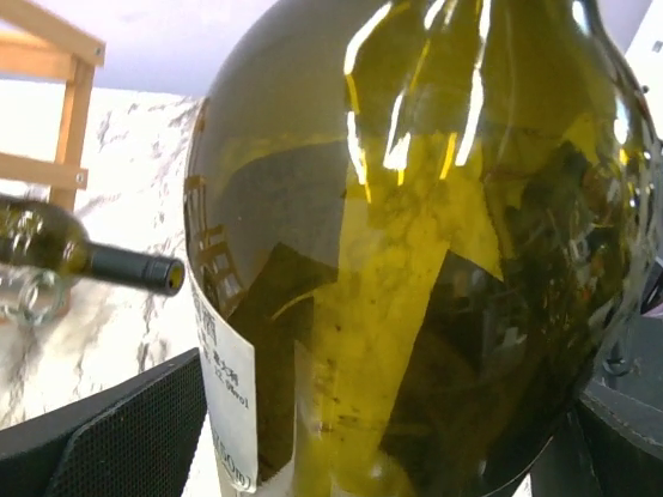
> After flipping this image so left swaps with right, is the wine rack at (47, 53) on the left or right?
Right
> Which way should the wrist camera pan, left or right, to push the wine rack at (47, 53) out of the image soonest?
Right
